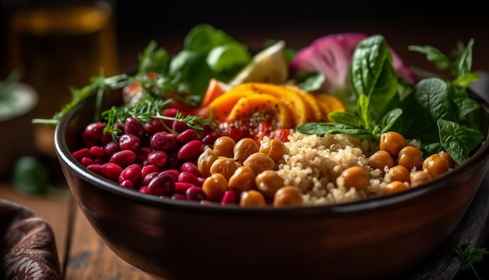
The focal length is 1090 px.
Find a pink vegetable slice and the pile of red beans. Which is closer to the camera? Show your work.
Pink vegetable slice: at (339, 61), depth ≈ 63.2 cm
Pile of red beans: at (148, 156), depth ≈ 53.1 cm
Compare the depths: 53.1 < 63.2
Answer: pile of red beans
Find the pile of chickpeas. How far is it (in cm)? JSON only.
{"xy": [399, 165], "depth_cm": 51.1}
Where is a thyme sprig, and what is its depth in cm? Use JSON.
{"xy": [149, 114], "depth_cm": 55.9}
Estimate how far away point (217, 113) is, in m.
0.583
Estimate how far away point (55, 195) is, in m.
0.694
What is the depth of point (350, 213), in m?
0.462
